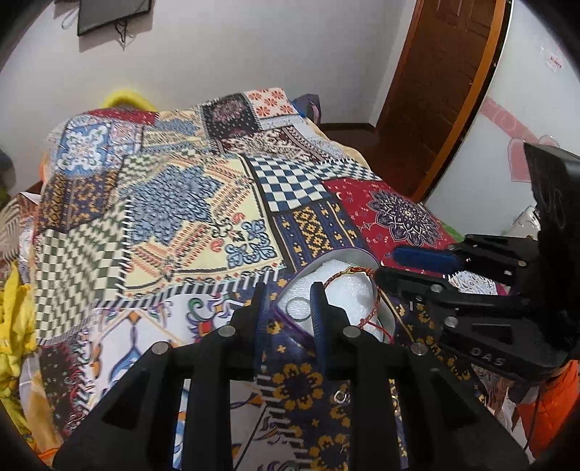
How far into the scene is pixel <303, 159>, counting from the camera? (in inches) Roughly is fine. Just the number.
17
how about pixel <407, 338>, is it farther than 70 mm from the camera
Yes.
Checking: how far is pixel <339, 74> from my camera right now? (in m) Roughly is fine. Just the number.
1.34
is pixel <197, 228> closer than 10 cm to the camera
No.
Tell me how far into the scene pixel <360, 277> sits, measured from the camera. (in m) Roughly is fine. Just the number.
0.19
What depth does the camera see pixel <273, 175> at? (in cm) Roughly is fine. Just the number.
29
